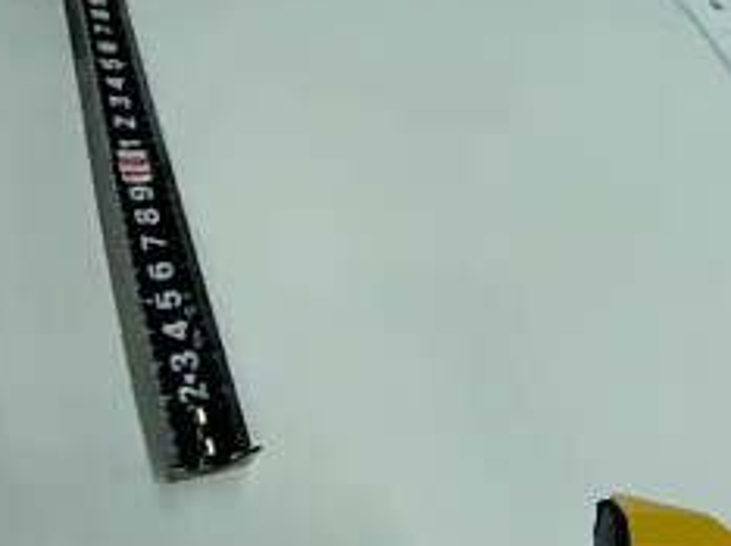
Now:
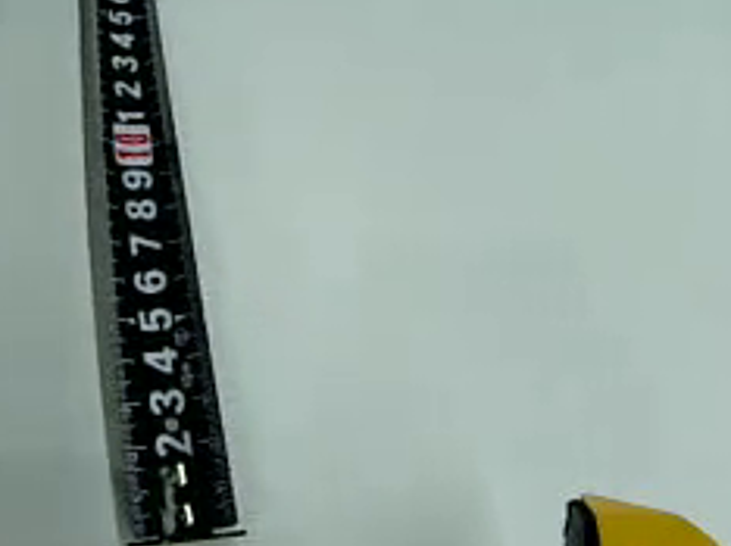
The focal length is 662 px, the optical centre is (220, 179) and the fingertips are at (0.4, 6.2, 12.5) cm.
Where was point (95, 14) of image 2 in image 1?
[90, 62]
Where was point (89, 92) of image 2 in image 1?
[93, 132]
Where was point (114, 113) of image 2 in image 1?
[117, 143]
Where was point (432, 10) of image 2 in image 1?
[371, 43]
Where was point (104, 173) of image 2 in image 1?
[116, 193]
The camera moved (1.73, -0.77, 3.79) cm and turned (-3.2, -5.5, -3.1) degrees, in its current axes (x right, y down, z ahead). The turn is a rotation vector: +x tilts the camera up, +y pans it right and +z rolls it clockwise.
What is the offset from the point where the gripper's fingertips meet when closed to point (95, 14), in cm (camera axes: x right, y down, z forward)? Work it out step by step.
Same point in image 1: (90, 62)
Lens distortion: small
Corrected for the turn = (90, 62) rotated by (3.2, 5.5, 3.1) degrees = (161, 20)
Shift in x = 161 - 95 = 66 px
Pixels from centre = 161 - 220 = -59 px
Depth = (focal length · move right - pixels from centre · move ahead) / shift = (662 · 1.73 - (-59) · 3.79) / 66 = (1145.26 - (-223.61)) / 66 = 1368.87 / 66 = 20.7 cm
Right of the camera ≈ -4.1 cm
Down from the camera ≈ -5.4 cm
From the fingertips = (right, down, depth) - fingertips = (-4.1, -5.4, 20.7) - (0.4, 6.2, 12.5) = (-4.5, -11.6, 8.2) cm
Between the fingers? no
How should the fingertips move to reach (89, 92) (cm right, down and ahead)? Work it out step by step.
Same point in image 1: (93, 132)
Lens distortion: small
Corrected for the turn = (93, 132) rotated by (3.2, 5.5, 3.1) degrees = (161, 90)
Shift in x = 161 - 89 = 72 px
Pixels from centre = 161 - 220 = -59 px
Depth = (focal length · move right - pixels from centre · move ahead) / shift = (662 · 1.73 - (-59) · 3.79) / 72 = (1145.26 - (-223.61)) / 72 = 1368.87 / 72 = 19.0 cm
Right of the camera = (x - centre x) · depth / focal length = (89 - 220) · 19.0 / 662 = -3.8 cm
Down from the camera = (y - centre y) · depth / focal length = (92 - 179) · 19.0 / 662 = -2.5 cm
From the fingertips = (right, down, depth) - fingertips = (-3.8, -2.5, 19.0) - (0.4, 6.2, 12.5) = (-4.2, -8.7, 6.5) cm
Between the fingers? no
